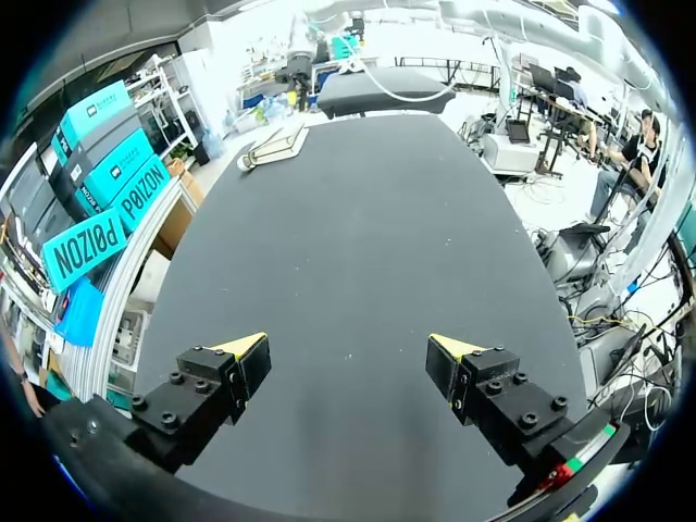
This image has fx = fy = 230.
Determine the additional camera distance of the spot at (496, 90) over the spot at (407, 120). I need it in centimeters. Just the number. 258.8
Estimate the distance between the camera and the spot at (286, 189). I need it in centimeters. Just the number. 46.0
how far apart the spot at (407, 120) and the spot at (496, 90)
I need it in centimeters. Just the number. 516.1
